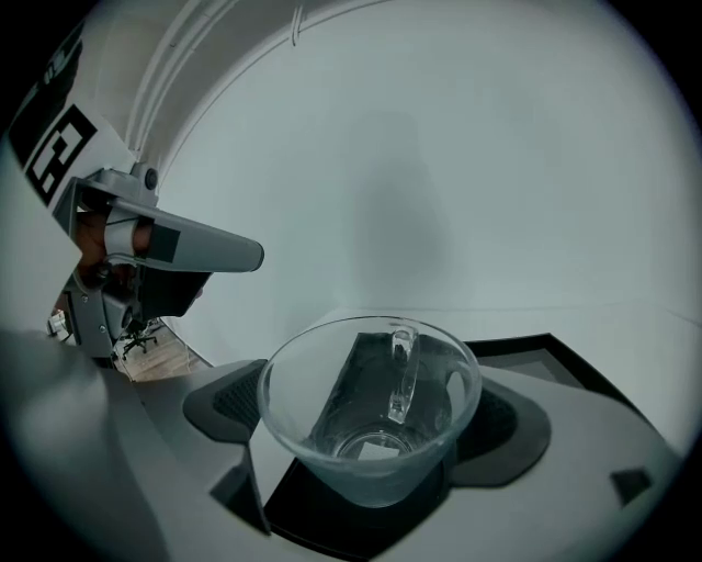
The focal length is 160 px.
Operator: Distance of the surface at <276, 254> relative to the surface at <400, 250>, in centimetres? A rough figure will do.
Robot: 42cm
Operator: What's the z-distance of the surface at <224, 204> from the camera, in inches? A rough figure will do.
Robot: 25in
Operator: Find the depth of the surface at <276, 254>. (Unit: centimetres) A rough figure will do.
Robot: 55cm
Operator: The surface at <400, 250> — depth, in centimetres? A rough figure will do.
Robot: 40cm
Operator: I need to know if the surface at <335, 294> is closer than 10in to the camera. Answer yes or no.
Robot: no
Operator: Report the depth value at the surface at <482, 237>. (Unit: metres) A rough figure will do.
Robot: 0.32m
